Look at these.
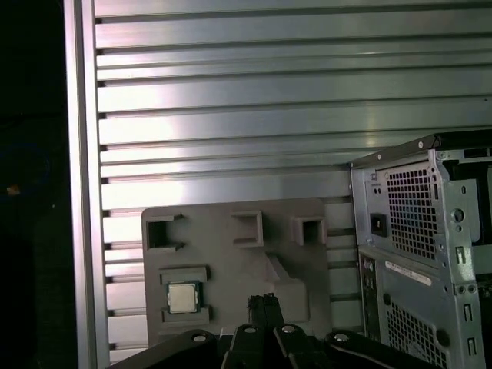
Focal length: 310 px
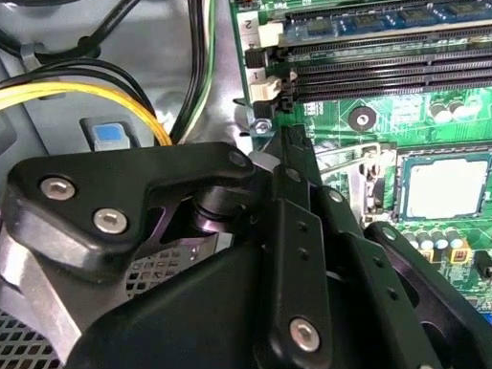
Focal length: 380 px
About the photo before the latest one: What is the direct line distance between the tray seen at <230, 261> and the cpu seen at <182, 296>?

Around 6.7 centimetres

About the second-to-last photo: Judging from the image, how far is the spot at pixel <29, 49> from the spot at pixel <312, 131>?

Around 133.8 centimetres

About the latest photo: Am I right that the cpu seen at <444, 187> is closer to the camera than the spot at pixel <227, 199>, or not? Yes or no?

No

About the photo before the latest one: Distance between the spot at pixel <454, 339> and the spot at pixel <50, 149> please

Around 138.2 centimetres

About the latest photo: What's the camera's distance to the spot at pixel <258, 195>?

Around 11.4 centimetres

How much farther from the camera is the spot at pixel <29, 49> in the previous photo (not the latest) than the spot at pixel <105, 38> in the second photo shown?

103.7 centimetres

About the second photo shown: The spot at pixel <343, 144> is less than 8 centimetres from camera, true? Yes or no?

No

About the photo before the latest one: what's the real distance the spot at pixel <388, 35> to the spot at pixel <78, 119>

Around 40.2 centimetres

